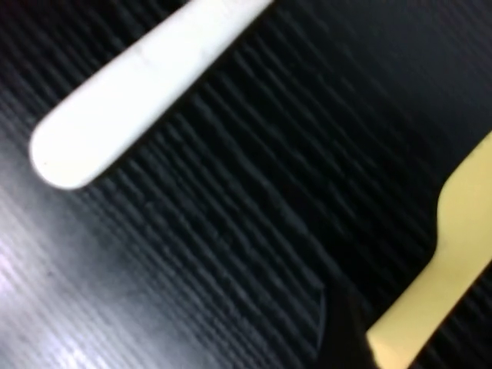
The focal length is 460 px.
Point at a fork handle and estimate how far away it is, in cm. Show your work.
Position in the image: (131, 92)
Edge pixels: (123, 52), (172, 104)
Size in the image = √((172 - 123)² + (104 - 52)²) = 71 px
Physical size ≈ 2.1 cm
Depth = focal length · physical size / size in the image = 460 · 2.1 / 71 = 13.6 cm
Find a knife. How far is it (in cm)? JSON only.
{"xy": [453, 238], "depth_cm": 14.2}
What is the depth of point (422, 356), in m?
0.147
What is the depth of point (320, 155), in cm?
14.3
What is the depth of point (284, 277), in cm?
14.9
